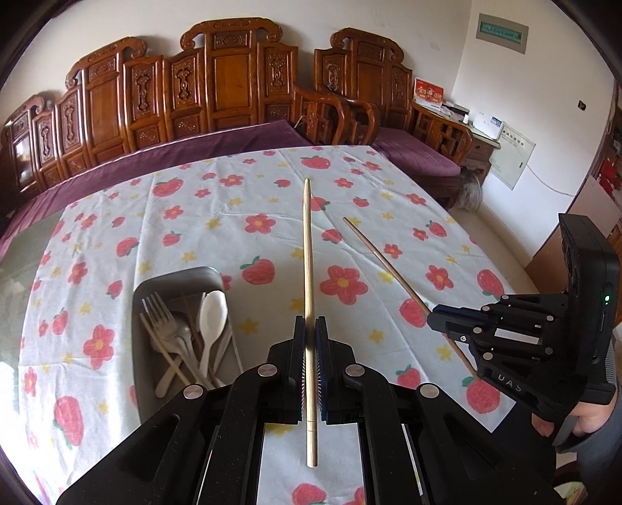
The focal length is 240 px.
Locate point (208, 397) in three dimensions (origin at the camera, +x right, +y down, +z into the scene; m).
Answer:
(-0.034, 0.045, 0.066)

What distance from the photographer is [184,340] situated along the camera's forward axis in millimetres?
246

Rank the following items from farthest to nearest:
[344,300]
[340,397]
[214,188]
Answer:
[214,188], [344,300], [340,397]

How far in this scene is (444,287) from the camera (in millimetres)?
368

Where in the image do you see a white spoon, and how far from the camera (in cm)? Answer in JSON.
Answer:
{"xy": [212, 314], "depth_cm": 26.8}

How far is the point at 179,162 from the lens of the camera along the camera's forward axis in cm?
78.1

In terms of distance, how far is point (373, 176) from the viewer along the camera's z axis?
0.585 m

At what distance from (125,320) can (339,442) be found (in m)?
0.327

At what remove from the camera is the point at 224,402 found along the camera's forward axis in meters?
0.070

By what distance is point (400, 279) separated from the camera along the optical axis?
358 mm

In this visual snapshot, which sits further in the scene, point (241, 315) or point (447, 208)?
point (447, 208)

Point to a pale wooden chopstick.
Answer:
(308,253)

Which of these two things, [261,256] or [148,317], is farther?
[261,256]

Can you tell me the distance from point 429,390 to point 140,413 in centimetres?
24.8

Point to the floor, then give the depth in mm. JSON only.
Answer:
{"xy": [497, 242], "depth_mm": 1376}

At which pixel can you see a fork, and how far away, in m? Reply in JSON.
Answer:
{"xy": [157, 312], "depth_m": 0.239}

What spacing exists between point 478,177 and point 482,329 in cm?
182.4

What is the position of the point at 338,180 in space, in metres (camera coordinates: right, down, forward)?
(0.068, -0.200, 0.548)

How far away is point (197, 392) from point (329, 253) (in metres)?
0.335

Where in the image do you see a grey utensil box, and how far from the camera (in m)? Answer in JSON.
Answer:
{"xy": [175, 277], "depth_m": 0.270}

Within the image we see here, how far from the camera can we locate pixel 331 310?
1.052 feet

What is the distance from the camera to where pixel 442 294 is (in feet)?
1.173
